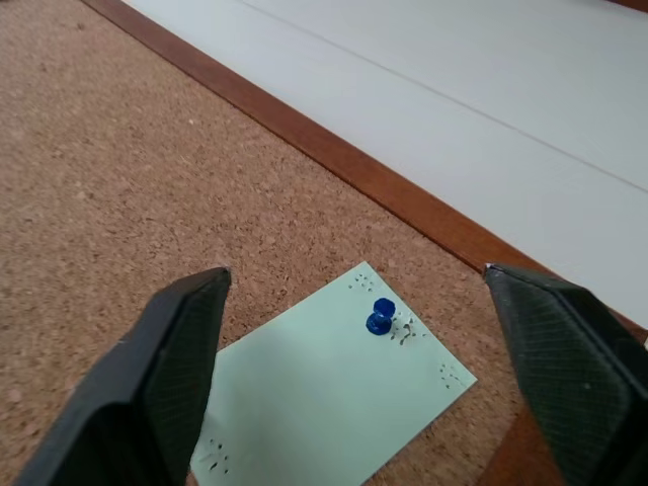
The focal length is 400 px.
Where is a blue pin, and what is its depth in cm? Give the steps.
Pixel: (380, 317)
Edges: (375, 333), (389, 299)
Size in the image = √((389 - 375)² + (333 - 299)²) = 37 px
Real size ≈ 1.1 cm
Depth = focal length · real size / size in the image = 400 · 1.1 / 37 = 11.9 cm
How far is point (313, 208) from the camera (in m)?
0.151
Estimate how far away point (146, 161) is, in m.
0.163
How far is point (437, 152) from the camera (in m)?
0.178
